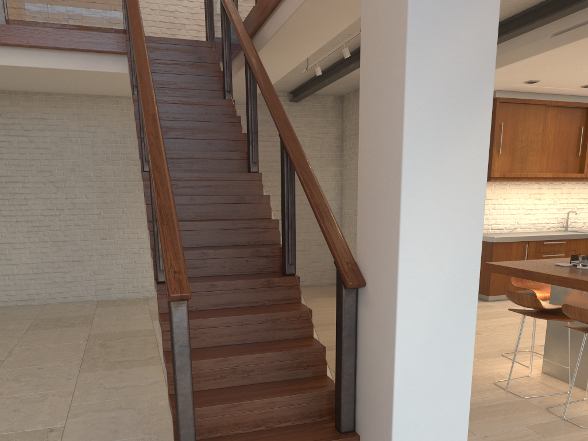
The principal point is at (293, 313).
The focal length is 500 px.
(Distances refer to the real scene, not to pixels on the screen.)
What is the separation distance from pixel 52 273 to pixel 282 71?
4.24 meters

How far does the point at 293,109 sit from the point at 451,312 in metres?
6.24

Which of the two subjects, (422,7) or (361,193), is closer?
(422,7)

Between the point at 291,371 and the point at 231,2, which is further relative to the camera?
the point at 231,2

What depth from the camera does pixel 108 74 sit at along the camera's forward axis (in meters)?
5.73

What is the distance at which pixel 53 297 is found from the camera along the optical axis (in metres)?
7.24

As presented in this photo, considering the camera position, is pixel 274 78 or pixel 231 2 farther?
pixel 274 78

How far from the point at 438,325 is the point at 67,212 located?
625cm

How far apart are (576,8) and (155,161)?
355cm

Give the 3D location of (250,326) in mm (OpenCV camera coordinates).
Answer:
(-286, 82, 3263)

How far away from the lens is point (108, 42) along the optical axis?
547 centimetres

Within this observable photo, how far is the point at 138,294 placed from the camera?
7606mm

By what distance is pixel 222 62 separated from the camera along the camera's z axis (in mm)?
5104

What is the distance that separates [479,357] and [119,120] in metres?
5.72

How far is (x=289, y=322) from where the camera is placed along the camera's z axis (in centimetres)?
335

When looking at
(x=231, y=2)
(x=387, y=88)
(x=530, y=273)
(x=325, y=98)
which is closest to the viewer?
(x=387, y=88)

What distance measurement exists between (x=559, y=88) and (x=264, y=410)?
6182 millimetres

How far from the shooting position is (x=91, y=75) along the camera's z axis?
5779mm

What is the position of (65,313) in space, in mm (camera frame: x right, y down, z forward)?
(-3014, 0, 6611)

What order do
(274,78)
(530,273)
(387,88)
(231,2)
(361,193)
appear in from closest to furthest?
(387,88) → (361,193) → (530,273) → (231,2) → (274,78)

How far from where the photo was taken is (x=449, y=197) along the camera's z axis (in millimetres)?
2273

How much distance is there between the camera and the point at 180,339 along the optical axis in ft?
7.97

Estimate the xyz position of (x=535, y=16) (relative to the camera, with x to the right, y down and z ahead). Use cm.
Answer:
(208, -257, 432)
